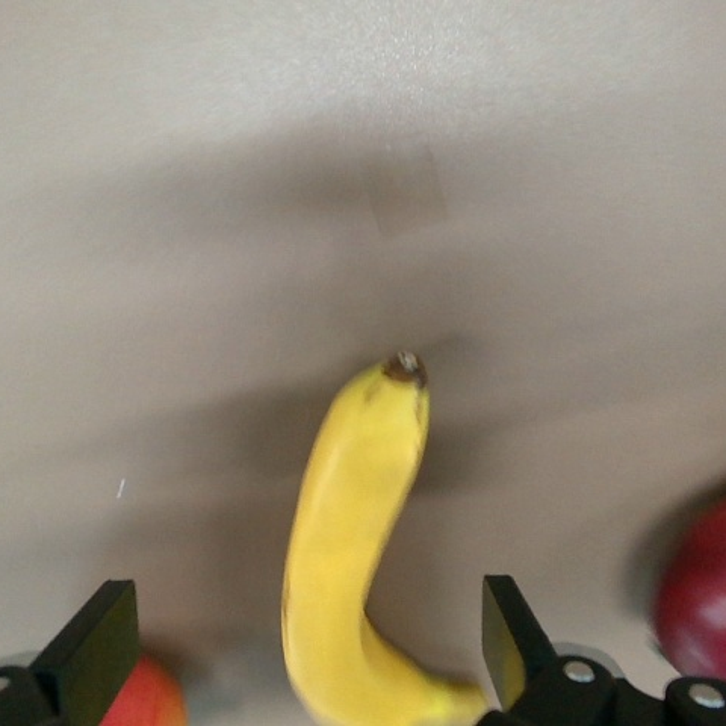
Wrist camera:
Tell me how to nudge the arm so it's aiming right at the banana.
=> Right by 1.2 centimetres and down by 7.5 centimetres
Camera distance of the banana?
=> 24.5 centimetres
